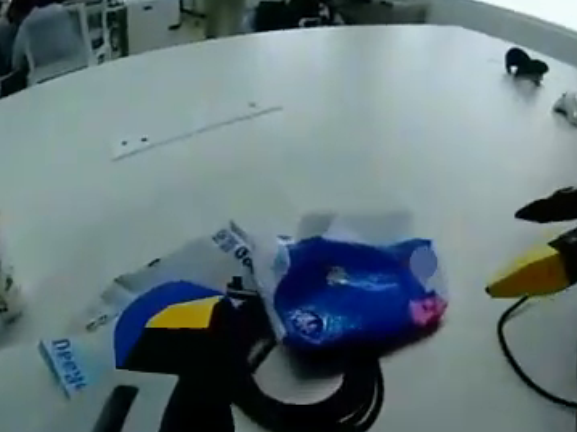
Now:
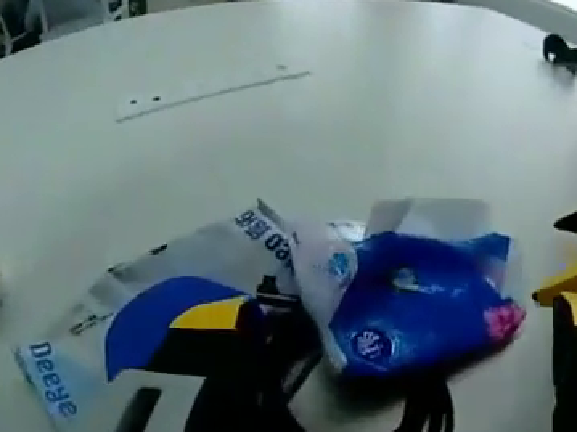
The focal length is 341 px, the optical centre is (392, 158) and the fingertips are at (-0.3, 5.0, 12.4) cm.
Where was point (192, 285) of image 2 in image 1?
[179, 288]
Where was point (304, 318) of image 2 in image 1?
[263, 307]
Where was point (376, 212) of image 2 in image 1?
[305, 222]
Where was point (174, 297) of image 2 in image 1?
[166, 297]
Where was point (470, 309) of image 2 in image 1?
[396, 299]
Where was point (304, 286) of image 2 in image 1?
[260, 282]
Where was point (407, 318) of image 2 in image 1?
[338, 305]
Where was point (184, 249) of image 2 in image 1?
[173, 261]
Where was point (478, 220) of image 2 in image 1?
[401, 228]
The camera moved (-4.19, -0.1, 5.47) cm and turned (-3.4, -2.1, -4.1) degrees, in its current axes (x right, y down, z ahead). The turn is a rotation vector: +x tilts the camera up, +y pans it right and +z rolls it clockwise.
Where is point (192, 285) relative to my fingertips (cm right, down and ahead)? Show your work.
In image 1: (179, 288)
Lens distortion: too large to triangulate
Depth by eye ≈ 17.0 cm
Right of the camera ≈ -12.2 cm
Down from the camera ≈ 7.7 cm
From the fingertips = (right, down, depth) - fingertips = (-12.2, 7.7, 17.0) - (-0.3, 5.0, 12.4) = (-11.9, 2.7, 4.6) cm
Between the fingers? no
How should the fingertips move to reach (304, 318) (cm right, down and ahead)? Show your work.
In image 1: (263, 307)
Lens distortion: too large to triangulate
Depth by eye ≈ 16.4 cm
Right of the camera ≈ -4.7 cm
Down from the camera ≈ 8.6 cm
From the fingertips = (right, down, depth) - fingertips = (-4.7, 8.6, 16.4) - (-0.3, 5.0, 12.4) = (-4.4, 3.6, 4.0) cm
Between the fingers? no
